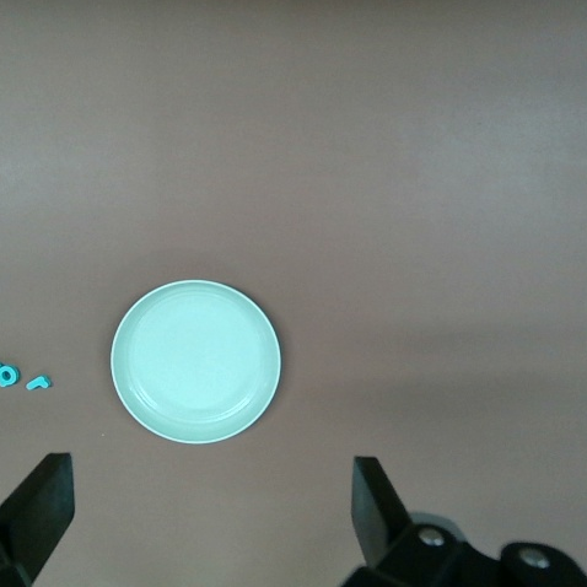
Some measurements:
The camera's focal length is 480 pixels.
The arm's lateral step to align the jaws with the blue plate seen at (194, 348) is 0.050 meters left.
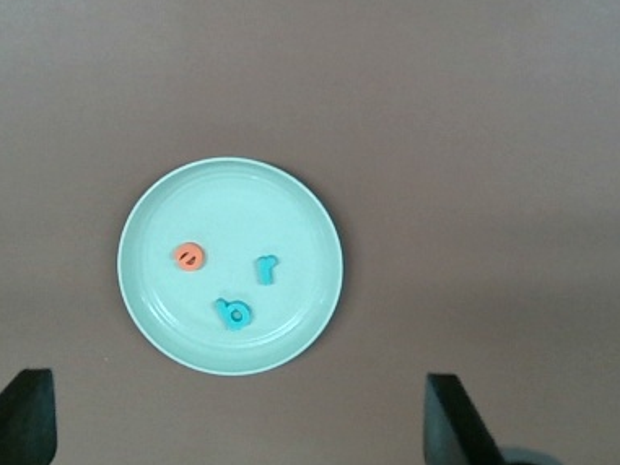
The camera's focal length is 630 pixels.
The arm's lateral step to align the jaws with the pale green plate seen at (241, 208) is 0.026 meters left.
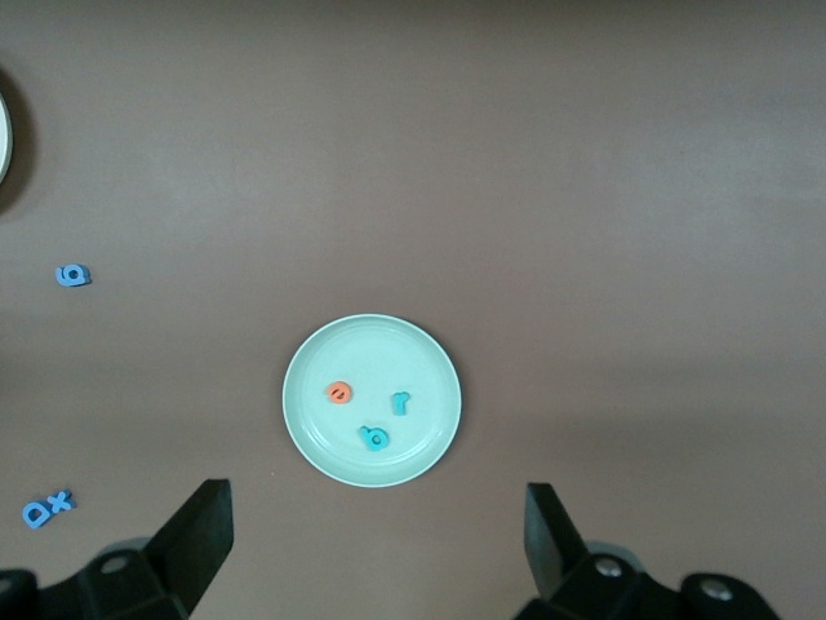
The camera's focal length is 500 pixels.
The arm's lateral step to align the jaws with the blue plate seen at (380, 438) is 0.027 meters left.
